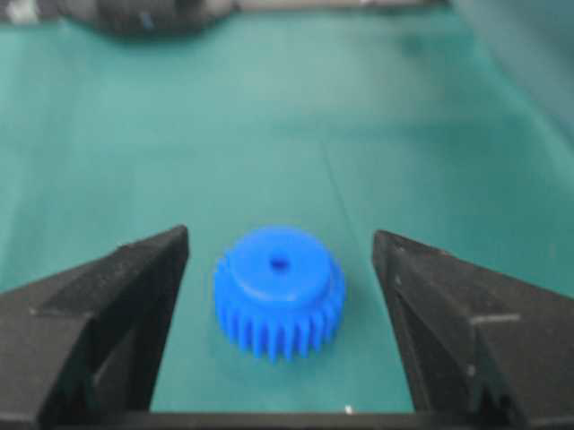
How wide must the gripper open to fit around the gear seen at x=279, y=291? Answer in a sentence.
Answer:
In reality, the gear seen at x=279, y=291 is 7.9 cm wide.
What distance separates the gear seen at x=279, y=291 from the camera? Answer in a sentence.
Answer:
The camera sees the gear seen at x=279, y=291 at a depth of 32.6 cm.
